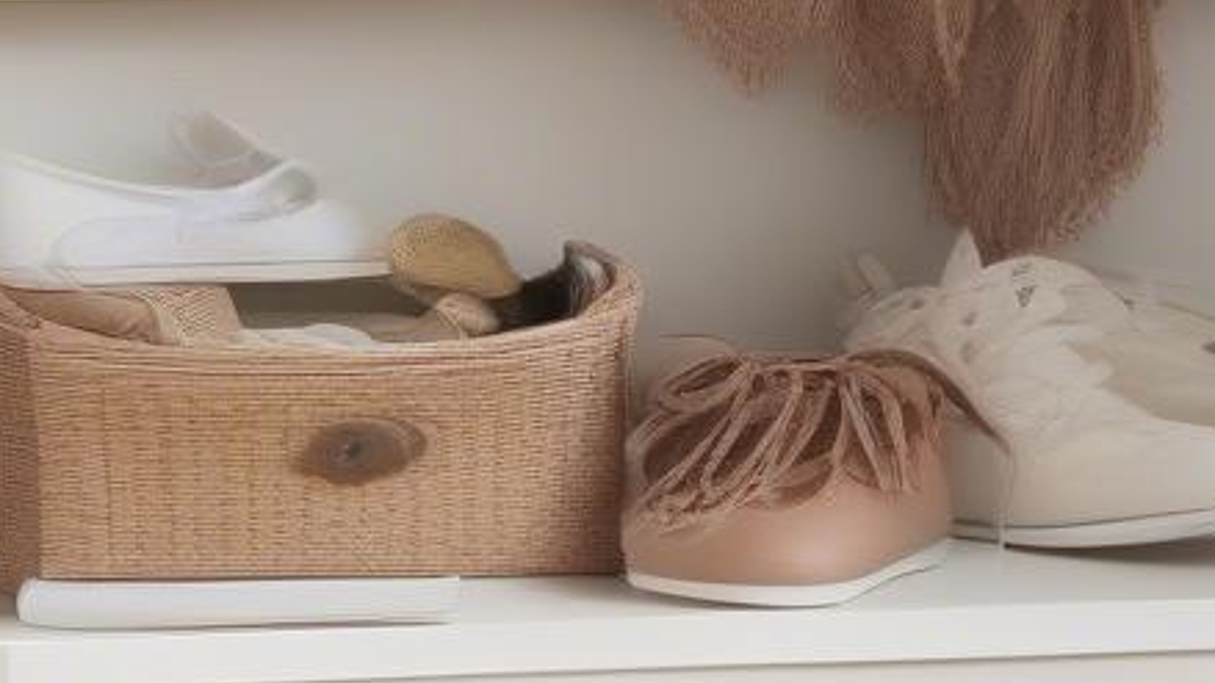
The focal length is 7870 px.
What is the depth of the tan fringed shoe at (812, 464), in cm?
388.4
